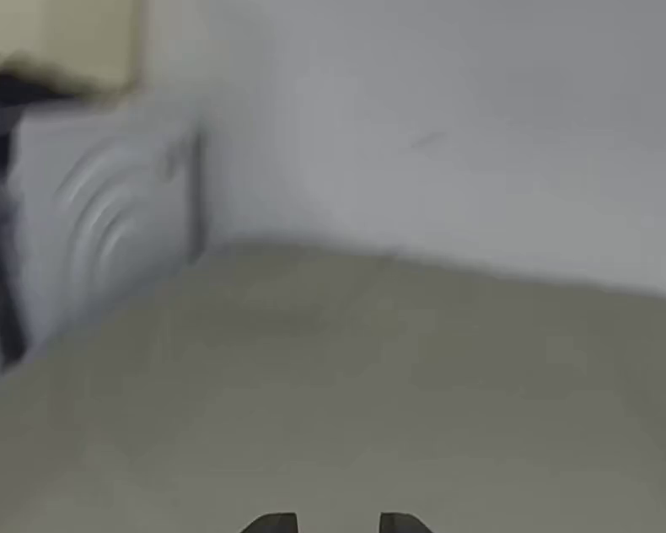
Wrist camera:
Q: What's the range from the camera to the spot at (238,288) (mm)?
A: 994 millimetres
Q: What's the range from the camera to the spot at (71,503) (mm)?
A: 390 millimetres
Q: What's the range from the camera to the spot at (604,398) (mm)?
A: 601 millimetres
